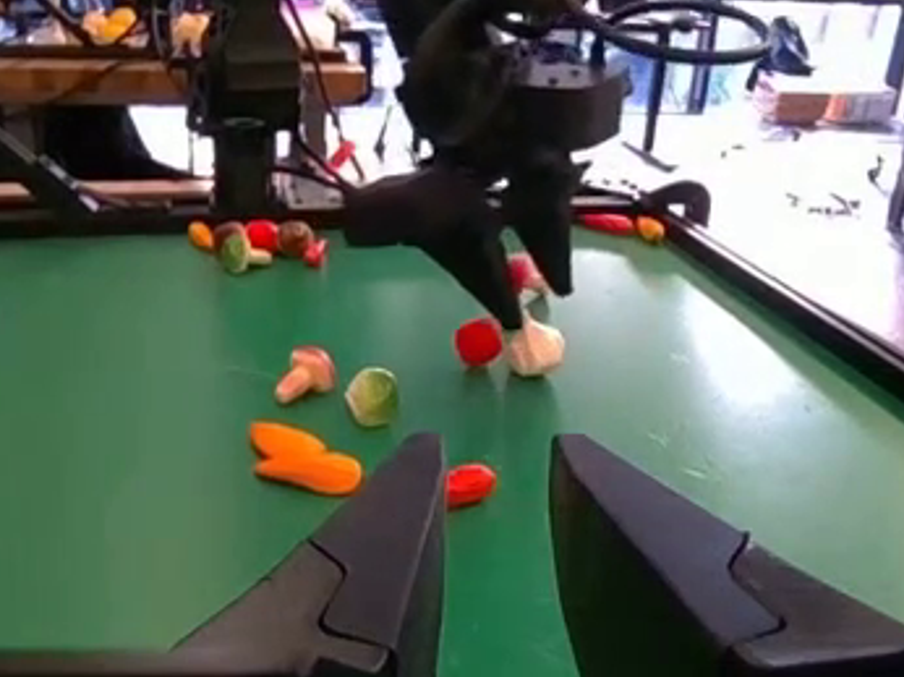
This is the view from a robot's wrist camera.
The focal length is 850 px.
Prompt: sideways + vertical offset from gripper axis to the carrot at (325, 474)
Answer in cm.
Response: left: 6.1; down: 13.9

